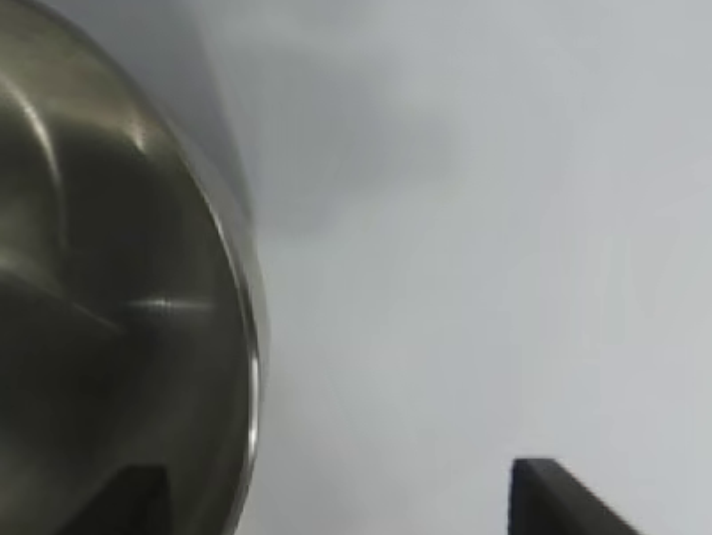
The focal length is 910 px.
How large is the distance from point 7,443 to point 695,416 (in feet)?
0.768

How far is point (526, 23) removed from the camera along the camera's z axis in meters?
0.287

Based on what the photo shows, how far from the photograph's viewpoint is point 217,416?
0.299 meters

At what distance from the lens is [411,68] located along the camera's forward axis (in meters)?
0.293

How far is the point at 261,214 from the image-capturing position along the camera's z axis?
0.306m

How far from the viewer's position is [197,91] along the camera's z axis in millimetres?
305

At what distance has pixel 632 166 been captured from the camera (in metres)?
0.286

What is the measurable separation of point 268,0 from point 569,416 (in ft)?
0.544

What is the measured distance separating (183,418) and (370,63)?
0.439 feet

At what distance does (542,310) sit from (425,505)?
7.7cm

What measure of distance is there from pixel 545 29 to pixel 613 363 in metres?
0.106

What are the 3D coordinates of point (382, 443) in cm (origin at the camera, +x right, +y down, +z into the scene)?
(0.9, 6.0, 30.7)

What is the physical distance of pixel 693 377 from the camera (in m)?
0.289

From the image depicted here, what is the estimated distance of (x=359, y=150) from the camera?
29.8 centimetres

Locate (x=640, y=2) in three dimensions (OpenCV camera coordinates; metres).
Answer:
(0.085, -0.079, 0.281)

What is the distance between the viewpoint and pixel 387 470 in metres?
0.307

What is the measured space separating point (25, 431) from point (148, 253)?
3.19 inches

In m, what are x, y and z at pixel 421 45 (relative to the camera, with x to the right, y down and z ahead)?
(0.021, -0.070, 0.292)
